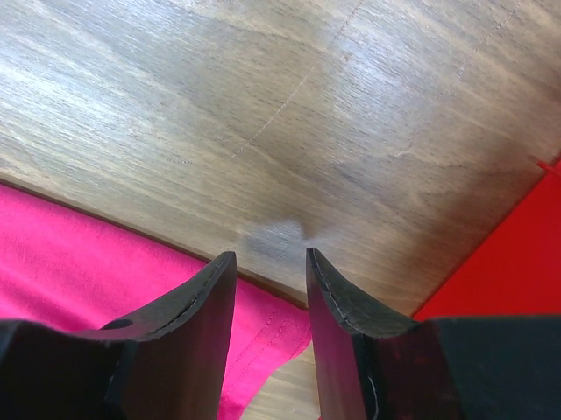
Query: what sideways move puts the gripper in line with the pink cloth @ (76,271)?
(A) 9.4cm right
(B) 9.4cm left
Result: (B)
